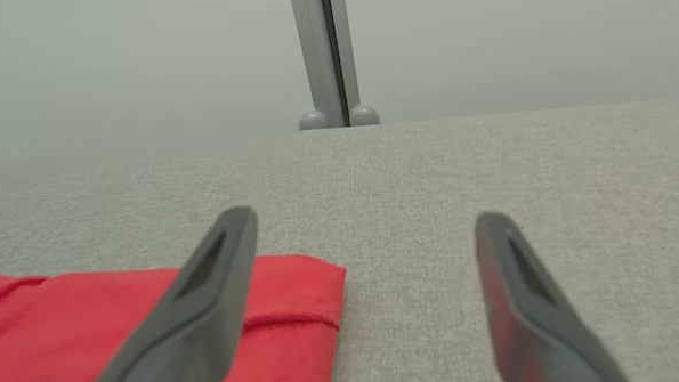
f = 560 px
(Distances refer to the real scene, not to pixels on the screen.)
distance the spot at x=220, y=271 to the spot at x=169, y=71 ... 719 millimetres
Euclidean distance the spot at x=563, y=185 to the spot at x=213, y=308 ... 299 millimetres
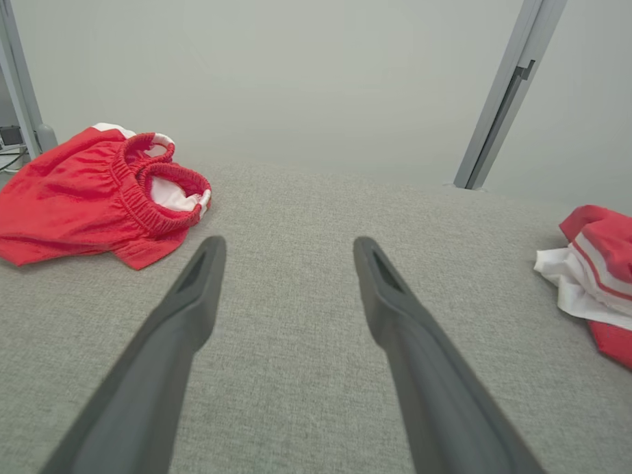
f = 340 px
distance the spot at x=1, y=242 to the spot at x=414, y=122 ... 668 millimetres
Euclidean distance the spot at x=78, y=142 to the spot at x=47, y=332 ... 207 millimetres
